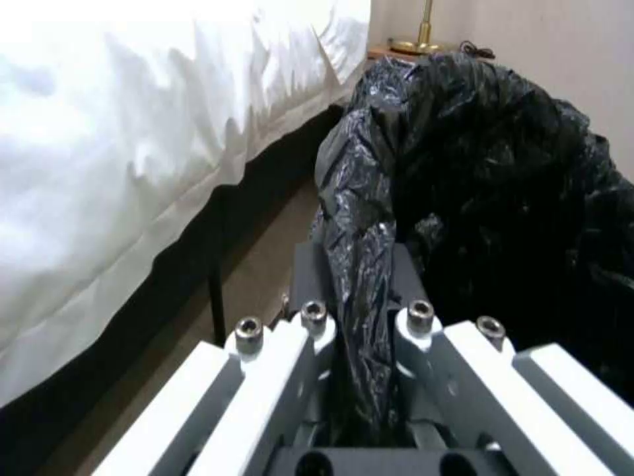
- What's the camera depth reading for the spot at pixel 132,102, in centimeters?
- Around 30.7cm
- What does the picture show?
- A gripper holds the edge of a black plastic bag beside a bed with white bedding, with a brass-coloured lamp base in the background.
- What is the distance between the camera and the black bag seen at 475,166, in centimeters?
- Around 16.9cm
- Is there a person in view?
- No, there is no person in view.
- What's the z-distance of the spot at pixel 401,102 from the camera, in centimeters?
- Around 12.9cm
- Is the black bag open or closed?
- Open
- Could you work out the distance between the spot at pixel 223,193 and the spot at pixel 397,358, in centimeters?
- Around 52.7cm
